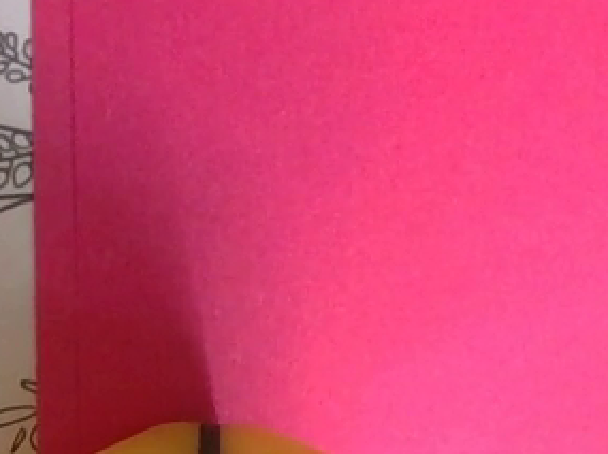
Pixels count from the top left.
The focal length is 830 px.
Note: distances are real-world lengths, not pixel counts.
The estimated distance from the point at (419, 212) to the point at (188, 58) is 4 cm.
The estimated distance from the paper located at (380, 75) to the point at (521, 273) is 4 cm.
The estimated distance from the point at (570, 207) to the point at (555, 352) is 2 cm.
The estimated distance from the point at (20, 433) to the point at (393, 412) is 5 cm.
